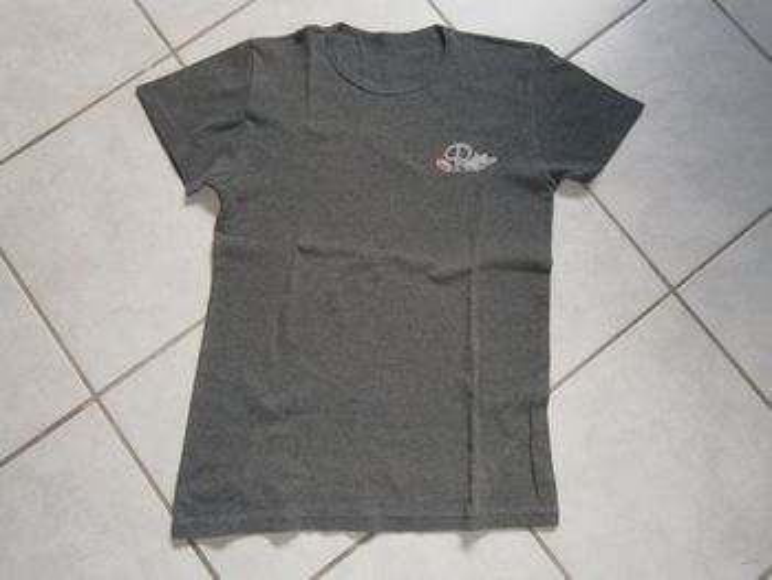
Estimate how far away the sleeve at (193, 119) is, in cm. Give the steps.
Edges: (136, 95), (251, 47)
True size ≈ 16.7 cm
Size in pixels = sqrt((251 - 136)^2 + (95 - 47)^2) = 125 px
Focal length ≈ 580 px
Depth = focal length * true size / size in pixels = 580 * 16.7 / 125 = 77.5 cm
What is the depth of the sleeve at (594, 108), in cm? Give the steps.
Edges: (532, 78), (628, 133)
True size ≈ 15.1 cm
Size in pixels = sqrt((628 - 532)^2 + (133 - 78)^2) = 111 px
Depth = focal length * true size / size in pixels = 580 * 15.1 / 111 = 78.9 cm
